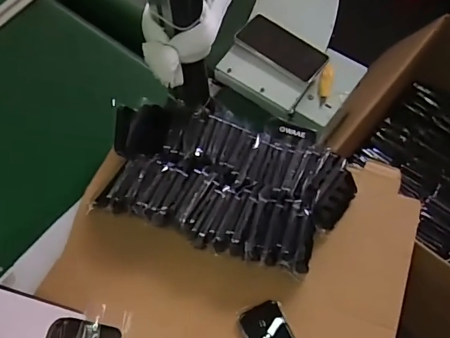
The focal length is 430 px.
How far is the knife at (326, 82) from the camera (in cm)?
76.0
